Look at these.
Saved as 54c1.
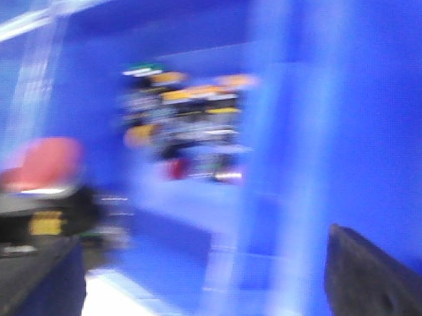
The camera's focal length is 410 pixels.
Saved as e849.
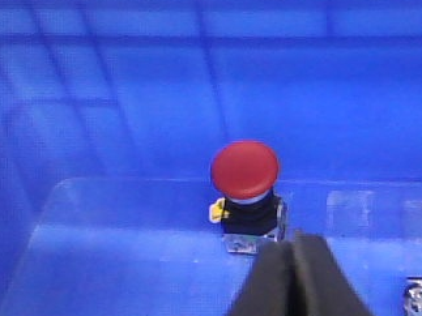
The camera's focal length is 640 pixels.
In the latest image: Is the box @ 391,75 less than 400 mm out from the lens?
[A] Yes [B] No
[A] Yes
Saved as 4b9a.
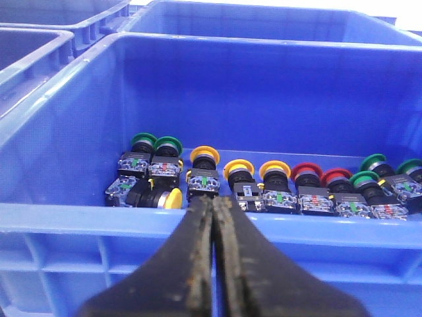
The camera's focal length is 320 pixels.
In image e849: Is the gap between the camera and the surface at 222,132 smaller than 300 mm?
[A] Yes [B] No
[B] No
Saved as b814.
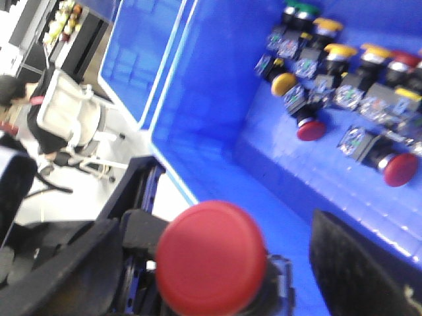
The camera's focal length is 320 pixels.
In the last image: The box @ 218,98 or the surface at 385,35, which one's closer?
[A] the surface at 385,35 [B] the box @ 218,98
[A] the surface at 385,35
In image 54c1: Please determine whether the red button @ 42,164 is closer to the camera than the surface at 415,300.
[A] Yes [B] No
[B] No
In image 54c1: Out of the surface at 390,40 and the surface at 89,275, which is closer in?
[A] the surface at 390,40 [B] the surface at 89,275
[B] the surface at 89,275
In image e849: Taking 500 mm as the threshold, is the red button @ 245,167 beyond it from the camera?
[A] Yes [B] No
[B] No
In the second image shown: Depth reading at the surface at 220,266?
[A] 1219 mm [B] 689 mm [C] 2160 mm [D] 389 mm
[D] 389 mm
